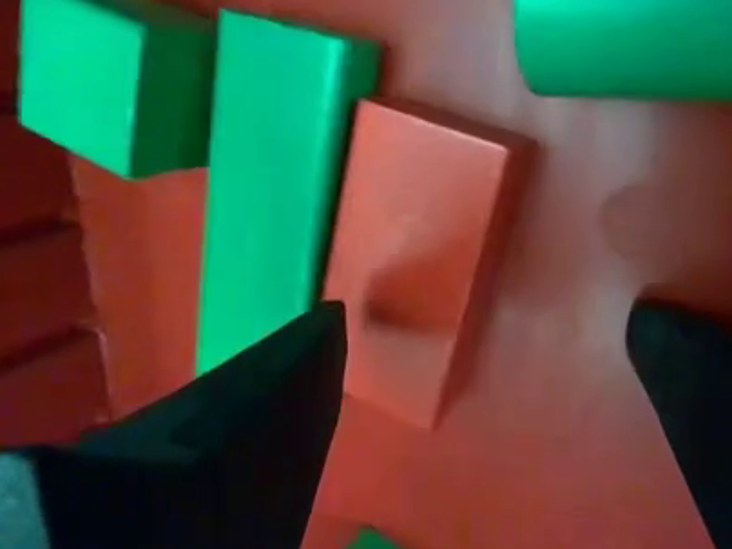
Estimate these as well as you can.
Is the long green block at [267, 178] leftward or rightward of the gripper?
Left.

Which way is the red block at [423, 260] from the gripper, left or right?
Left.

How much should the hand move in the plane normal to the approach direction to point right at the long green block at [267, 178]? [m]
Left 0.048 m, then up 0.024 m.

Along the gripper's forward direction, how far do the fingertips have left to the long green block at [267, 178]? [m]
About 0.018 m.

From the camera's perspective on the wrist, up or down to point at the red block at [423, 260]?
Up.

